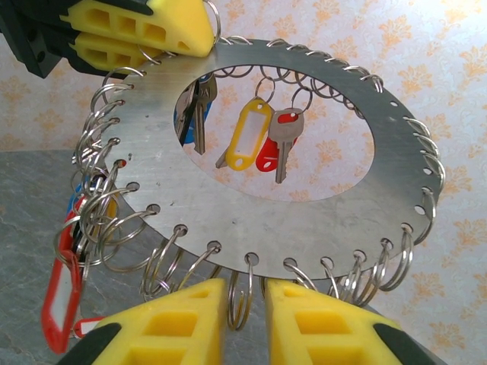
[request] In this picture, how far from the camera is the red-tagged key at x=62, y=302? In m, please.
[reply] About 0.112 m from the camera.
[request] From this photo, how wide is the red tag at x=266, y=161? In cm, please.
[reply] Approximately 1.3 cm.
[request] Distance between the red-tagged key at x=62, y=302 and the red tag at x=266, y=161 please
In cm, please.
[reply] approx 13.3 cm
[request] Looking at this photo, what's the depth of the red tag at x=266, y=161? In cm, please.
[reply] Depth: 19.7 cm.
